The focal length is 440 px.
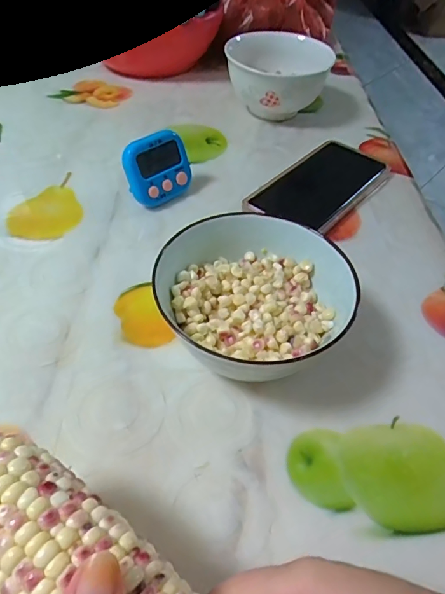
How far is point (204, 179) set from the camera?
0.44 metres

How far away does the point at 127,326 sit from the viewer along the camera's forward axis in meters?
0.32

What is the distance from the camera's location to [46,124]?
50.8cm

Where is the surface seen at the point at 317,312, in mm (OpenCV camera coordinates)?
(62, 10, 286)

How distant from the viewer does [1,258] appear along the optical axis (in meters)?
0.36

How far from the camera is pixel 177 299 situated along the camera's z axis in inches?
11.00

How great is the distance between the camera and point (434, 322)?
0.34 meters

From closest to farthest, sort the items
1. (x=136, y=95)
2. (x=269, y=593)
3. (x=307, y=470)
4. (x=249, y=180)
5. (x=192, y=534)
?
(x=269, y=593) → (x=192, y=534) → (x=307, y=470) → (x=249, y=180) → (x=136, y=95)

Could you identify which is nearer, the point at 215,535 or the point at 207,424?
the point at 215,535

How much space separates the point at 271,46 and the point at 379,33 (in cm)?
236.1

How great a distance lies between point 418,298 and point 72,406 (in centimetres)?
27.0

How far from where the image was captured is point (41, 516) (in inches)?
6.25

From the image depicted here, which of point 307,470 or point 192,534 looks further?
point 307,470

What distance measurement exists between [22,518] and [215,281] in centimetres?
17.7

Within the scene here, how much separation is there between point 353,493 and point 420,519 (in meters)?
0.04

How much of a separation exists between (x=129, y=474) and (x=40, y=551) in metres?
0.10

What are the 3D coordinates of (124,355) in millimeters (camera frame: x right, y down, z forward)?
(-68, 40, 302)

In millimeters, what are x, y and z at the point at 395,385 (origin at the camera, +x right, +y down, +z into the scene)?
(118, 60, 297)

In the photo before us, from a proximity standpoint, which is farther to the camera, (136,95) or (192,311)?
(136,95)

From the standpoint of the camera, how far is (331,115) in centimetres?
54.2

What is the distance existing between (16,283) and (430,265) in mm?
341

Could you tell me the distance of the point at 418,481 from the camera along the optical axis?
0.828 feet

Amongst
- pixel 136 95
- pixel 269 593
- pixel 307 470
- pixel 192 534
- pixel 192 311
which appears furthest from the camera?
pixel 136 95
